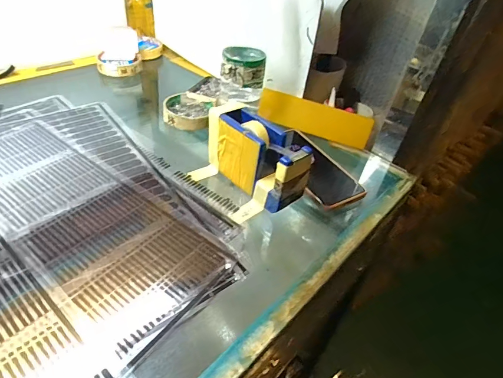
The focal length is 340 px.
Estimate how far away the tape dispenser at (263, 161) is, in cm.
41.8
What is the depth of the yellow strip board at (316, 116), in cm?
55.1
